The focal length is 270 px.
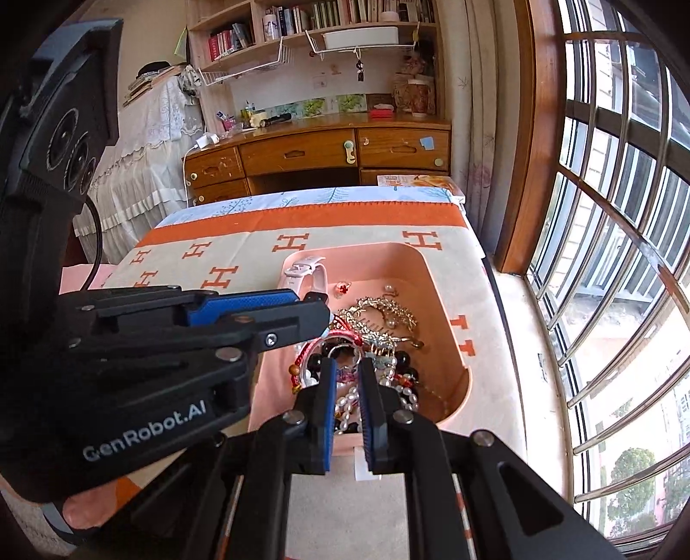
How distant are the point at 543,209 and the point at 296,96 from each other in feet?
4.360

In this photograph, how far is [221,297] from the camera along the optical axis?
11.1cm

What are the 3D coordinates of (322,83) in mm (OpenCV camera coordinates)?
(-126, -1143, 1066)

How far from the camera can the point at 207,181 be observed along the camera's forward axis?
3.348 ft

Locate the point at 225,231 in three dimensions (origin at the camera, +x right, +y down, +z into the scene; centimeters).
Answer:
(-20.5, -11.1, 40.7)

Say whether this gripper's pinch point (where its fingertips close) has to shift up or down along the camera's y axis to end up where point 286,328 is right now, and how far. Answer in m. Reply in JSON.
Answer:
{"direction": "up", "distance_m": 0.024}

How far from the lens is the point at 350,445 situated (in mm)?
133

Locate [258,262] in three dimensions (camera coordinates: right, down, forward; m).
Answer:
(-0.113, -0.045, 0.327)

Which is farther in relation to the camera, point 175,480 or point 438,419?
point 438,419

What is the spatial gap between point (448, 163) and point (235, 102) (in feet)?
4.199

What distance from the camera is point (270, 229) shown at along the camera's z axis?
1.266ft

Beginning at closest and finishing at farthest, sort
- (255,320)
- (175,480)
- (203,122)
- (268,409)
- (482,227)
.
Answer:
(175,480) < (255,320) < (268,409) < (482,227) < (203,122)

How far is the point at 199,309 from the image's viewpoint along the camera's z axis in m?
0.104

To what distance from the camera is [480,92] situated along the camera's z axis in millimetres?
570

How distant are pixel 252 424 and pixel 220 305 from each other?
0.073 metres

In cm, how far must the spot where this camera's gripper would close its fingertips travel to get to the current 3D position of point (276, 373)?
6.7

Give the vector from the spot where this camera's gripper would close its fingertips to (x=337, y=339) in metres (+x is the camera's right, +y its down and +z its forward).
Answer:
(-0.007, -0.006, 0.061)

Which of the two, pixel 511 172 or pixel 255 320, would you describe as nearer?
pixel 255 320

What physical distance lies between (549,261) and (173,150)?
1704 millimetres

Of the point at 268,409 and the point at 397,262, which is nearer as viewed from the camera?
the point at 268,409

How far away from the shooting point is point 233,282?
0.303 metres

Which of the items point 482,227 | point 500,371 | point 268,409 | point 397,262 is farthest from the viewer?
point 482,227

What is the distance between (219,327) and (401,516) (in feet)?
0.504

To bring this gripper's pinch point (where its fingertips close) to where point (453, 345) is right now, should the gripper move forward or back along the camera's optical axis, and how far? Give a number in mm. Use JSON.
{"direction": "forward", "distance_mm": 30}

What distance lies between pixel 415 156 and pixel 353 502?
3.176 feet

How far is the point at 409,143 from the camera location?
0.793 metres

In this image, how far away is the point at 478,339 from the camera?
20.8cm
